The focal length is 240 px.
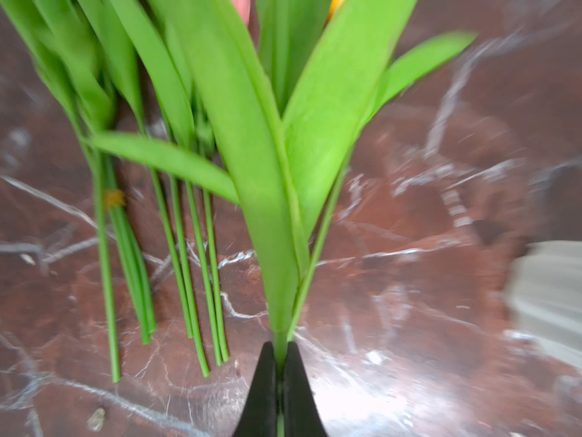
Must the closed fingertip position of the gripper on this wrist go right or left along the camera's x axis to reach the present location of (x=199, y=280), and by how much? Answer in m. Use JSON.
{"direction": "left", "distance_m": 0.068}

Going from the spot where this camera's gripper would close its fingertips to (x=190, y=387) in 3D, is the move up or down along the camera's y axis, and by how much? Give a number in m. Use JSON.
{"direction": "down", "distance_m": 0.071}

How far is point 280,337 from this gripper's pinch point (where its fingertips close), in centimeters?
0.9

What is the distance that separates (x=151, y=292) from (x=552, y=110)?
0.348 m

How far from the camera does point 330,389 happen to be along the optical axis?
19.1cm

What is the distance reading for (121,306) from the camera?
186 millimetres

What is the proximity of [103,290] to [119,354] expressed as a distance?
48 mm

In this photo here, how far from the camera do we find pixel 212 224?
19.1cm

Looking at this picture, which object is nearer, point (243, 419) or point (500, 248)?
point (243, 419)

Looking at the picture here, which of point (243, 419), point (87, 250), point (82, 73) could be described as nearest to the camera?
point (243, 419)

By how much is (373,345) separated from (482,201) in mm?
137

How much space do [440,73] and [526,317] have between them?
185 mm

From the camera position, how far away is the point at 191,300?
0.185 m

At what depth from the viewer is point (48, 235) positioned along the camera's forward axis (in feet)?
0.608

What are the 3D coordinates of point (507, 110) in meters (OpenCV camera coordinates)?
(0.175, -0.081, 0.203)

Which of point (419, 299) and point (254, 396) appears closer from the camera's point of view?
point (254, 396)

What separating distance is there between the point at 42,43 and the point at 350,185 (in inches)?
9.00

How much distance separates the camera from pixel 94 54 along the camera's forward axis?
0.512 feet

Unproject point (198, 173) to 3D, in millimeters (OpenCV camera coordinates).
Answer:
(-63, -28, 162)

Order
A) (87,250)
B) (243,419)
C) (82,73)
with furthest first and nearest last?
(87,250)
(82,73)
(243,419)

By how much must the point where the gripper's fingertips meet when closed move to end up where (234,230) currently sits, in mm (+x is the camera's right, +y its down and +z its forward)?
(-41, -42, 97)

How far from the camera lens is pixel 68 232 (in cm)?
18.6

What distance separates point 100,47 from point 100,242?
0.126 metres

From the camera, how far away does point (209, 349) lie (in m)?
0.188

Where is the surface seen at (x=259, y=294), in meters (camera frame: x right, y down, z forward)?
(-0.025, 0.055, 0.190)

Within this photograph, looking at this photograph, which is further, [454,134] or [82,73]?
[454,134]

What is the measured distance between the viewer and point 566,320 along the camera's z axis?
0.519 ft
